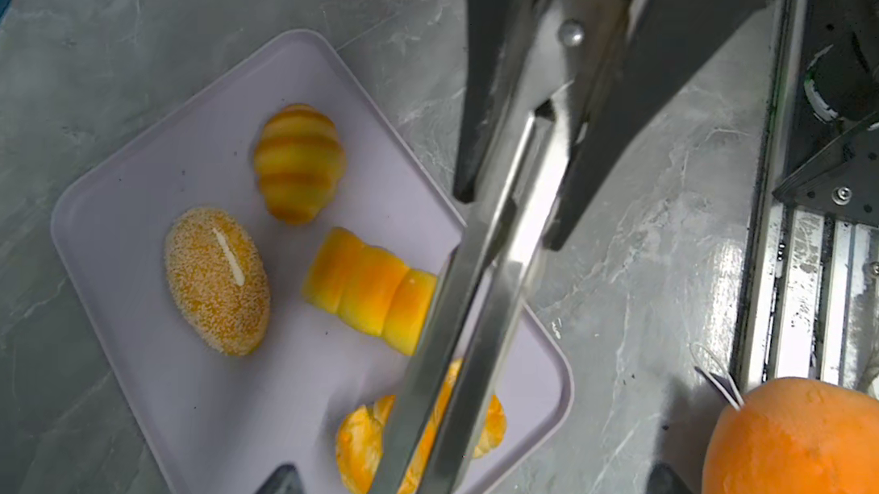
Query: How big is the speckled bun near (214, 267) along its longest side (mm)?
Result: About 108mm.
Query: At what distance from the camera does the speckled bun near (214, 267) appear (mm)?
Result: Maybe 380mm.
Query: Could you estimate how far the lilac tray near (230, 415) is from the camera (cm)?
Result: 39.6cm.
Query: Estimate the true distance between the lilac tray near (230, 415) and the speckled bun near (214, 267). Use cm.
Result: 10.4cm or so.
